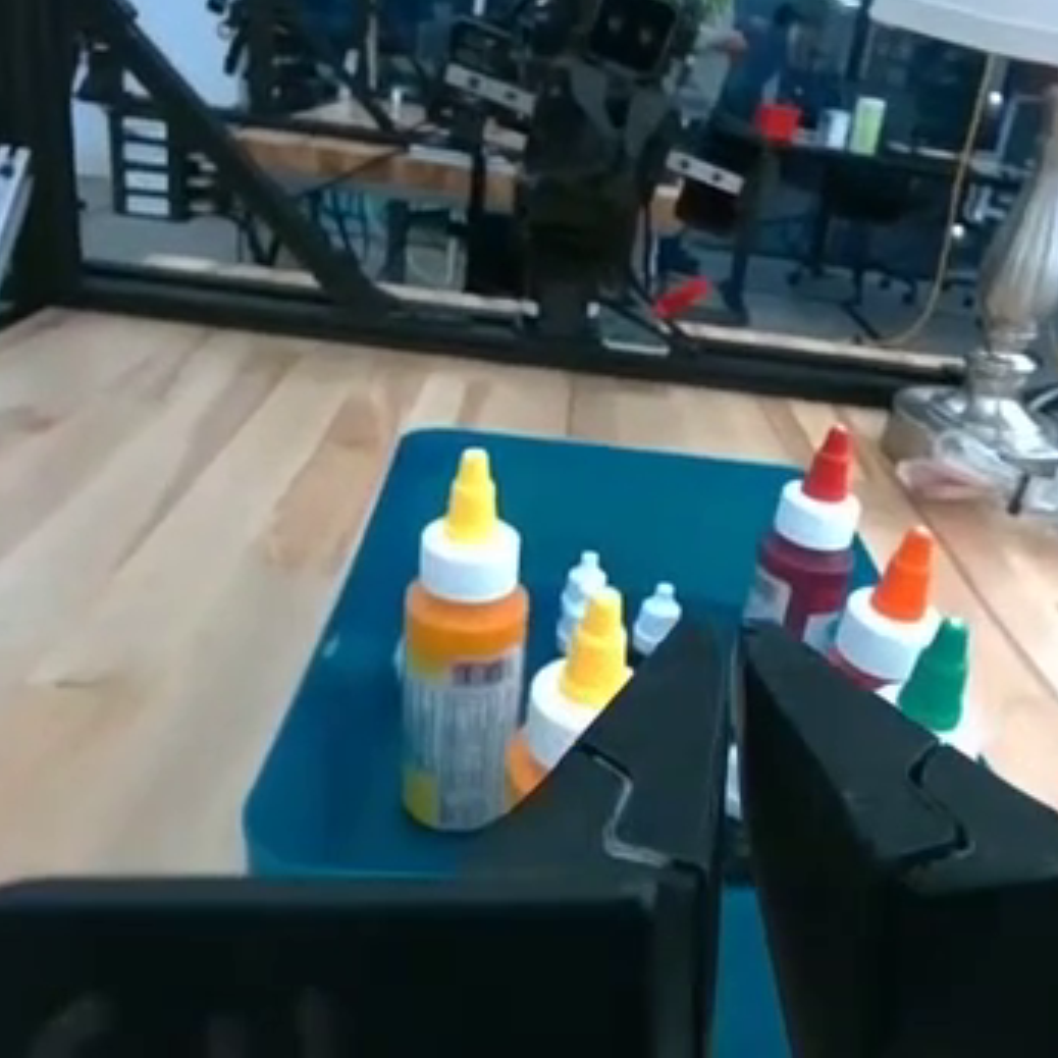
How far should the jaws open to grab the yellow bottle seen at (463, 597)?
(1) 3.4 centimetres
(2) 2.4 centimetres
1
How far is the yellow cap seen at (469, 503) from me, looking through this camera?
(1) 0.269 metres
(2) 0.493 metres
1
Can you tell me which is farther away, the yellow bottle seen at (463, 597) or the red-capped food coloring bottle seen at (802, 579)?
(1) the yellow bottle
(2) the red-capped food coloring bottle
2
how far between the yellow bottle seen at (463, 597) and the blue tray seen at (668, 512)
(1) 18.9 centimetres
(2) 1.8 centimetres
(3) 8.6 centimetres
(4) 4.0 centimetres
1
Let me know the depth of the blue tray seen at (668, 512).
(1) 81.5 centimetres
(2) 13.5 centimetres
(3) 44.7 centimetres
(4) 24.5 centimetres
3
